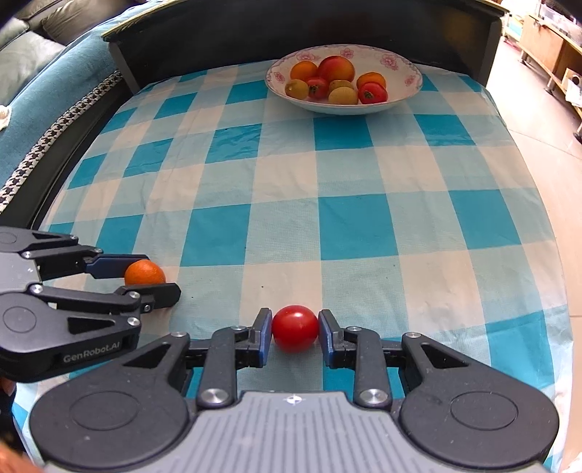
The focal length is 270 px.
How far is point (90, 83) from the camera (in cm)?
32.2
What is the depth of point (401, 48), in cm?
28.6
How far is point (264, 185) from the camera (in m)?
0.231
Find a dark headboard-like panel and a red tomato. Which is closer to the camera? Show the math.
Dark headboard-like panel: pixel (218, 33), depth: about 30.3 cm
Red tomato: pixel (295, 328), depth: about 13.0 cm
Depths: 13.0 < 30.3
Closer: red tomato
